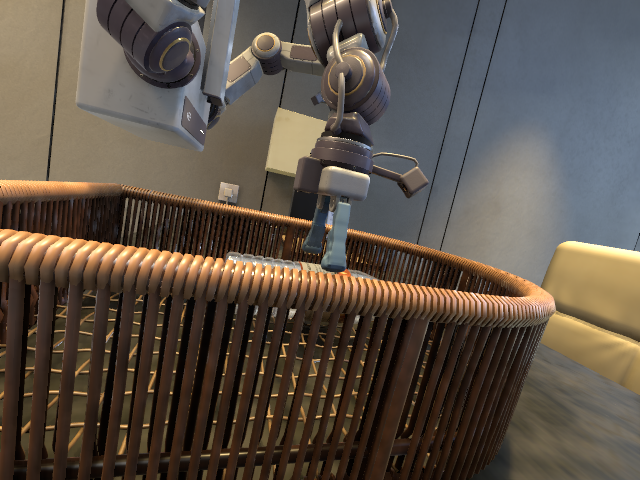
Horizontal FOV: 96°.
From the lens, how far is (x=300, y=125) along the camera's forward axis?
3.887 ft

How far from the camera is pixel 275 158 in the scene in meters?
1.183

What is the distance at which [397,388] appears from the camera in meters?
0.133

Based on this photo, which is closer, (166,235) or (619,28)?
(166,235)

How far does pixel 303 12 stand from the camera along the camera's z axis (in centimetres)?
130.3

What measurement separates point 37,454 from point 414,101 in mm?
1713

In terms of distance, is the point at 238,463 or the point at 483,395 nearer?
the point at 238,463

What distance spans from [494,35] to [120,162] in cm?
197.5

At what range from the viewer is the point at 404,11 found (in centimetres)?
140.7

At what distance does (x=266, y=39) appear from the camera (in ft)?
2.648

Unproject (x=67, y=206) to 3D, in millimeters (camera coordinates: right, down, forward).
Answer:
(-220, -29, 250)

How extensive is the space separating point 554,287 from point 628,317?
25.1 centimetres

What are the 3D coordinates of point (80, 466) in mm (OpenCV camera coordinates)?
(-85, 80, 101)

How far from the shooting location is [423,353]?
0.474ft

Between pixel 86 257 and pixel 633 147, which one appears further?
pixel 633 147

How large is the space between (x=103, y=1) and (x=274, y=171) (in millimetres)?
1018

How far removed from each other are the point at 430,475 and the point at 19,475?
0.176 metres

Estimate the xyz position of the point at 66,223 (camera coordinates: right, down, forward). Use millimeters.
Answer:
(-223, -15, 252)

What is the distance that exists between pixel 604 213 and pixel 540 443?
245.6cm

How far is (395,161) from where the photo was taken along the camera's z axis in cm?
152.6

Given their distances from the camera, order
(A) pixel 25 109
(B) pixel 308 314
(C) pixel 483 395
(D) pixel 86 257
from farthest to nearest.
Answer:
(A) pixel 25 109, (B) pixel 308 314, (C) pixel 483 395, (D) pixel 86 257

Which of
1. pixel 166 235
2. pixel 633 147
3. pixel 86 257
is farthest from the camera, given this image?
pixel 633 147

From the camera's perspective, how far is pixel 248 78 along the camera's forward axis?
828 mm
